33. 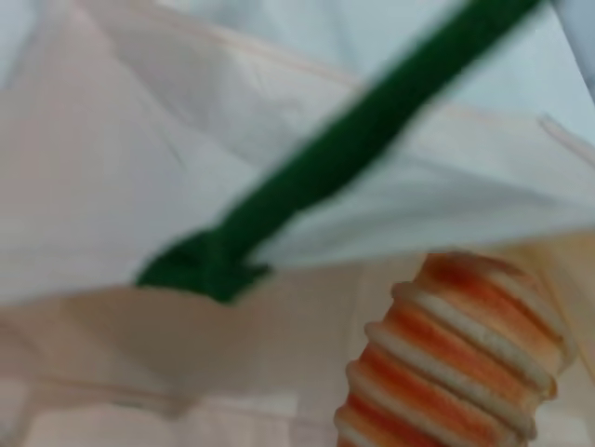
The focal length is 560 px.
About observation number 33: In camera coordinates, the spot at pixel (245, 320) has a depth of 29 centimeters.
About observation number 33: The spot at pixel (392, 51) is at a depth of 40 centimeters.
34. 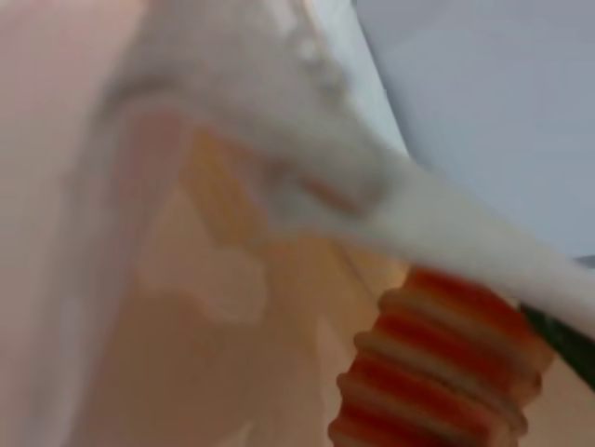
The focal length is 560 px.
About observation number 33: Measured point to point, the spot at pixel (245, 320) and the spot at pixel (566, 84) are 34 centimeters apart.
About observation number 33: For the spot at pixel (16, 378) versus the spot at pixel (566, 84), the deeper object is the spot at pixel (566, 84).
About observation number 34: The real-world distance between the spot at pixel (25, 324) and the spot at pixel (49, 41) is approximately 11 centimeters.
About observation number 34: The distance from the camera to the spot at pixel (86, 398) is 21 centimeters.
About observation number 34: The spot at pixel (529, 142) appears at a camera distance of 61 centimeters.
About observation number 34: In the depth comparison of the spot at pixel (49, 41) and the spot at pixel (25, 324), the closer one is the spot at pixel (25, 324).
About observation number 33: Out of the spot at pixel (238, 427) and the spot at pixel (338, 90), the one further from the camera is the spot at pixel (338, 90).
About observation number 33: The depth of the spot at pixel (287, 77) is 35 centimeters.
